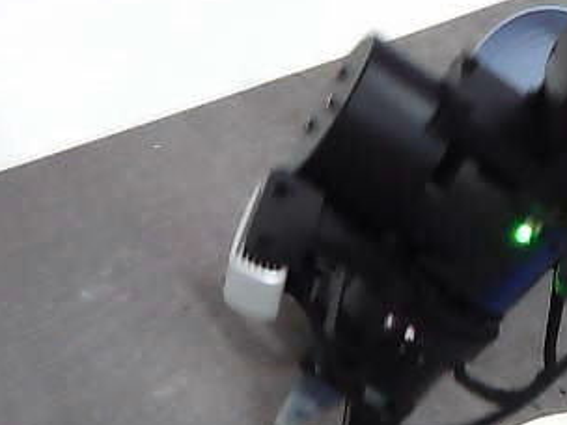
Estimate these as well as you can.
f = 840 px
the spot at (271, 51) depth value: 962 millimetres
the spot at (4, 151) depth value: 871 millimetres
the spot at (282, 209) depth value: 325 millimetres
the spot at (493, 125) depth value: 298 millimetres
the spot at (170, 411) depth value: 620 millimetres
